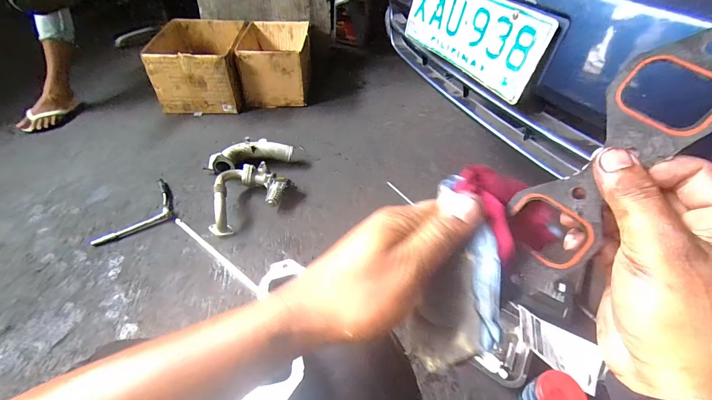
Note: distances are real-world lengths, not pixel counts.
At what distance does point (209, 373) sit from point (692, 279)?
0.27 meters

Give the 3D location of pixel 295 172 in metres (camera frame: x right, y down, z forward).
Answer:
(-0.223, -0.102, 1.217)

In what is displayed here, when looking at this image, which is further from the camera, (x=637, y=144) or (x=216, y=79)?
(x=216, y=79)

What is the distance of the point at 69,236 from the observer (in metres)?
0.98

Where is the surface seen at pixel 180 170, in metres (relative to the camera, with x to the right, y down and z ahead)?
(-0.641, -0.109, 1.200)

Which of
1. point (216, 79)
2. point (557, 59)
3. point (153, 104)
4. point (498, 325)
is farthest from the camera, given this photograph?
point (153, 104)

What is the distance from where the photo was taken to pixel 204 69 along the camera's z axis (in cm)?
132.9

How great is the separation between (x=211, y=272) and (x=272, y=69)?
0.89 m

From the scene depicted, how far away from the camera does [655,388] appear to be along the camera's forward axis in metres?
0.17

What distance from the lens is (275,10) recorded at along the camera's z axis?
1.56m

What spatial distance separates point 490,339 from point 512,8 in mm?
580

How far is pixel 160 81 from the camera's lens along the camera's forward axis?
4.352ft

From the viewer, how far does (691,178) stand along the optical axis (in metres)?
0.19

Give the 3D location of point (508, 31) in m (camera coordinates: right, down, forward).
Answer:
(0.272, -0.301, 0.585)

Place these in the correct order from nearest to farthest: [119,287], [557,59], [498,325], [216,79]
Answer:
[498,325], [557,59], [119,287], [216,79]

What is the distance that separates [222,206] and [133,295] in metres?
0.33

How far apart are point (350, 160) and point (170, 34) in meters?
1.04

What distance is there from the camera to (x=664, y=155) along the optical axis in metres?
0.20

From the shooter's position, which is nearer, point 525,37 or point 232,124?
point 525,37

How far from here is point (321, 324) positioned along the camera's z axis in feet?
0.66

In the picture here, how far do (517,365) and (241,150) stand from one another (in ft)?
3.43

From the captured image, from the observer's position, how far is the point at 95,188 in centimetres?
112.0

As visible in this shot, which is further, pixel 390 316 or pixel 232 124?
pixel 232 124
